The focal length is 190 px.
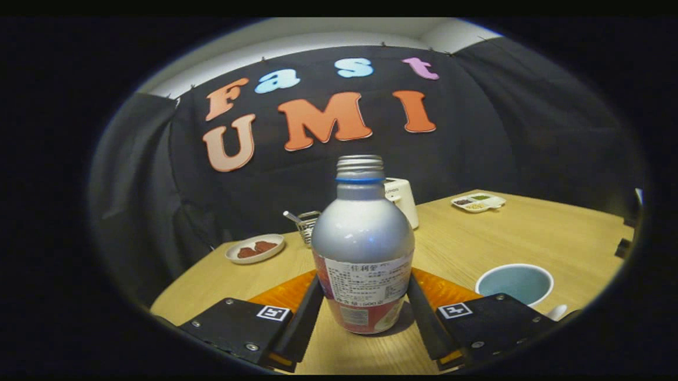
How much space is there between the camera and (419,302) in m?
0.082

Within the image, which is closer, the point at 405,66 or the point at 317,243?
the point at 317,243

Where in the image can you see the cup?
(515, 283)

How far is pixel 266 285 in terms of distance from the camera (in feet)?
1.076

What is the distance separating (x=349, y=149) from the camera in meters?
0.689

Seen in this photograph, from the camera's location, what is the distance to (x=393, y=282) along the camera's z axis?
0.315 feet

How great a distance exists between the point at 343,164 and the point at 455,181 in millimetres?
745

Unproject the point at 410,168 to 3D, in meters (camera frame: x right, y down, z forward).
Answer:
(0.266, -0.101, 0.684)

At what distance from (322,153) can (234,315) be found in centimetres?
67.4

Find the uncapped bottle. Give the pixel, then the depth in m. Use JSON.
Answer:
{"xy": [362, 249], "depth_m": 0.091}

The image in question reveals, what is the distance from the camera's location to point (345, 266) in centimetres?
9.3

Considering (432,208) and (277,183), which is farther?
(277,183)

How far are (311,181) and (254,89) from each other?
20.83 inches

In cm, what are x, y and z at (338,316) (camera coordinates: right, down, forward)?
(-0.3, 10.8, 11.5)

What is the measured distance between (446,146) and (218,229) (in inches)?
43.18

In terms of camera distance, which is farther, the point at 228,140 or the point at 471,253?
the point at 228,140

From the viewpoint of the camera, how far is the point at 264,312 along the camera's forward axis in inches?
2.66

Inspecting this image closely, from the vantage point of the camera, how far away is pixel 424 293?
86 millimetres

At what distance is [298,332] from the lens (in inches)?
2.57
